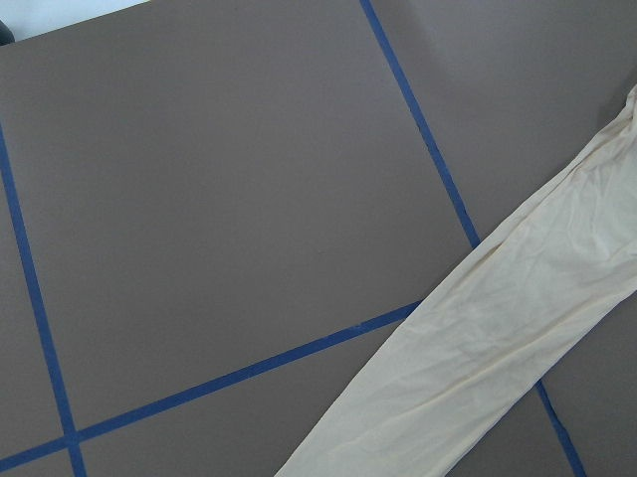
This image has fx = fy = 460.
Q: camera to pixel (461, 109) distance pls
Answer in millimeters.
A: 472
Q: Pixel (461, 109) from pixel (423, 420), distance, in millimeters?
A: 304
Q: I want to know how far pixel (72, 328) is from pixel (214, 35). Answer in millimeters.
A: 322
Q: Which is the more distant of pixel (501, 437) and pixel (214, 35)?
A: pixel (214, 35)
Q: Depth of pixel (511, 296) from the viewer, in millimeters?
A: 428
